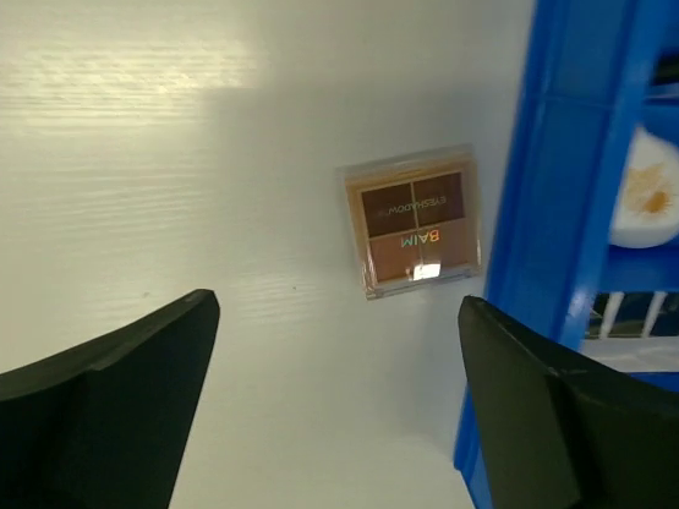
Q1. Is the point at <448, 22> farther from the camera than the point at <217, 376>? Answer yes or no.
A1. No.

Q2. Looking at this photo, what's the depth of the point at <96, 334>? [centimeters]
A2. 26.3 cm.

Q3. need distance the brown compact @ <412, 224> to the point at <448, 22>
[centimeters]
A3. 9.9 cm.

